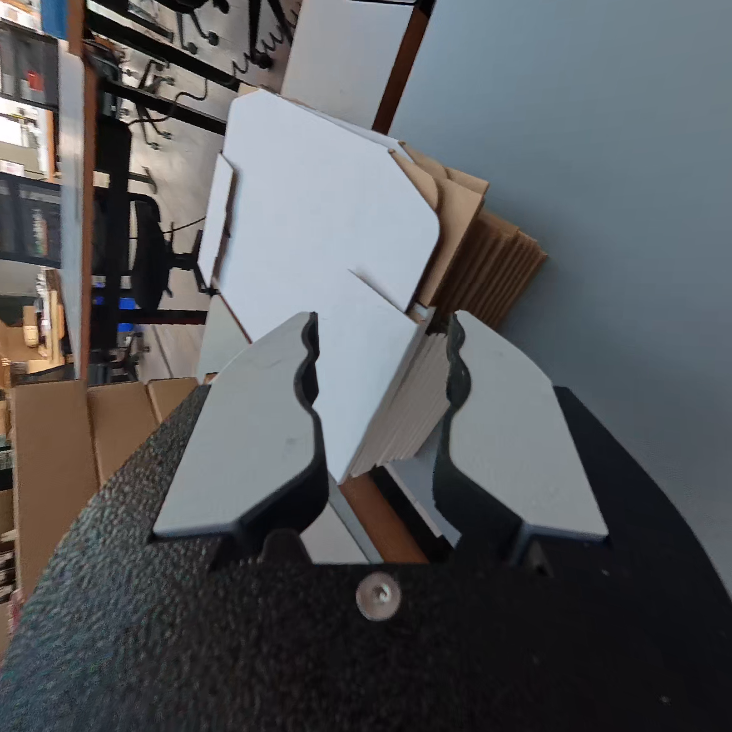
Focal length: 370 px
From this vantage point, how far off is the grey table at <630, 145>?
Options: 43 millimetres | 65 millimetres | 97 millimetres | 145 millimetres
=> 145 millimetres
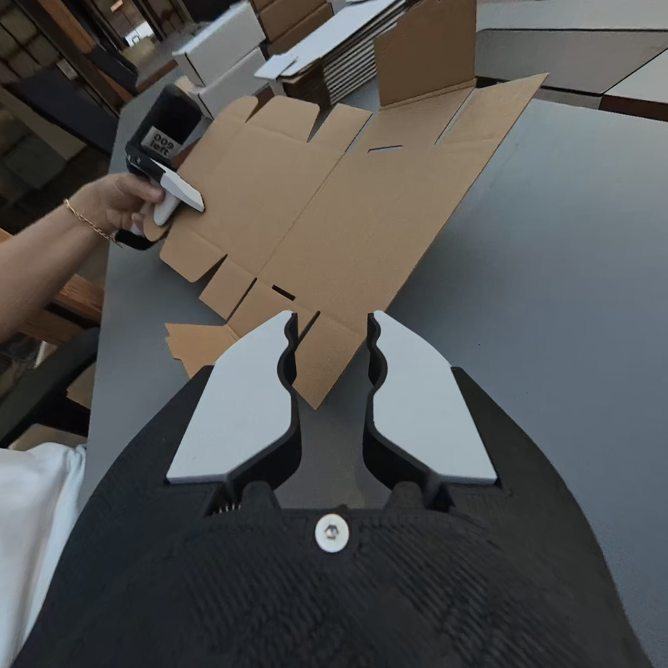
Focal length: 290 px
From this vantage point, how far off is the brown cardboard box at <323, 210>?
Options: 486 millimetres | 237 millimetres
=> 237 millimetres
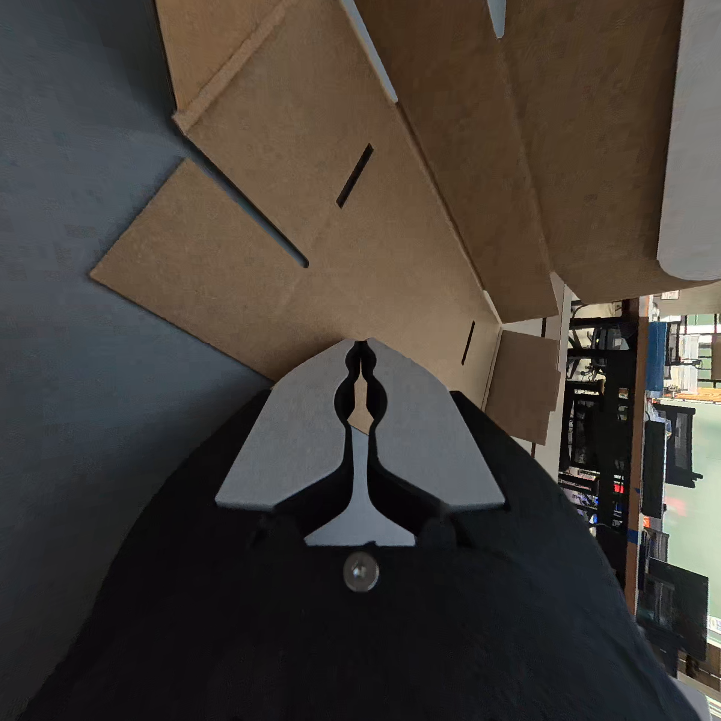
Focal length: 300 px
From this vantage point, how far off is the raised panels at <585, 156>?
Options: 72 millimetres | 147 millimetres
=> 147 millimetres
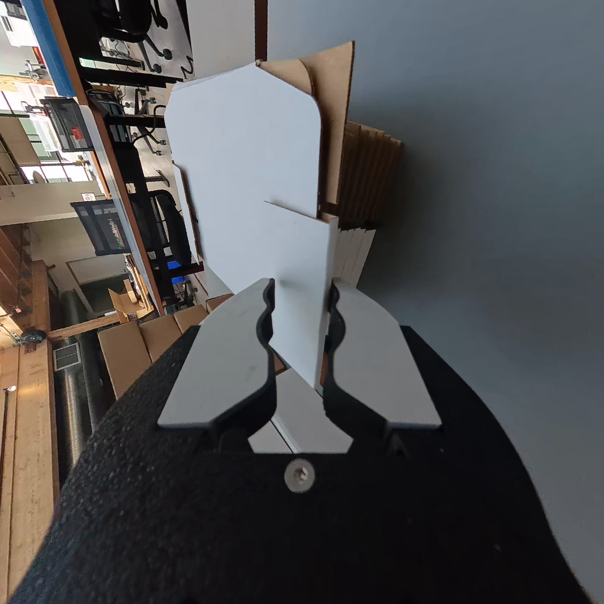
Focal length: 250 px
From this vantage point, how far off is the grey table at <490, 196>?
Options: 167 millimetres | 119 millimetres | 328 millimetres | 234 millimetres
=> 119 millimetres
